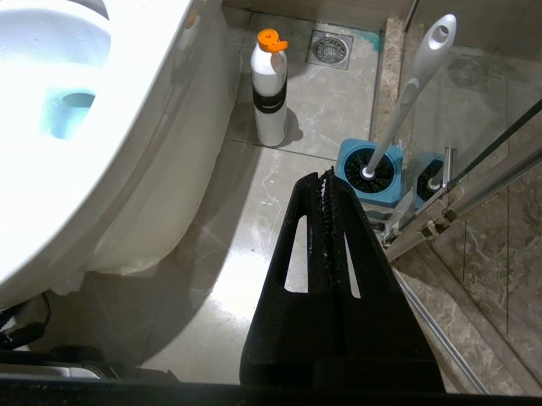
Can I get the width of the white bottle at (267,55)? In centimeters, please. around 5.3 centimeters
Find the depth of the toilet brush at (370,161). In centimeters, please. around 53.9 centimeters
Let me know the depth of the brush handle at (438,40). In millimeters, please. around 320 millimeters
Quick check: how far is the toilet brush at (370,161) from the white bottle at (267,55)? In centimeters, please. around 21.7 centimeters
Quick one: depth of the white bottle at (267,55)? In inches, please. around 21.0 inches
